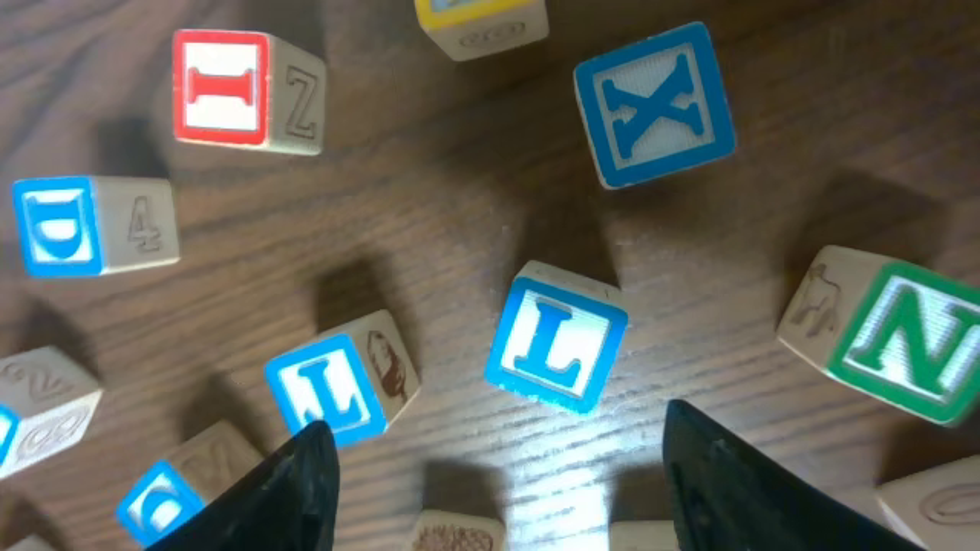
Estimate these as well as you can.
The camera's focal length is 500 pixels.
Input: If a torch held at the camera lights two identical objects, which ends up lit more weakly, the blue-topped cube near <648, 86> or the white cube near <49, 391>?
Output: The white cube
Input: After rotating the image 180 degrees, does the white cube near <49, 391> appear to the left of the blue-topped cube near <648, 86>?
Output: No
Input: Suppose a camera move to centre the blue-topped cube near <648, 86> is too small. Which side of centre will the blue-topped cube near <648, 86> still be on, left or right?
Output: Right
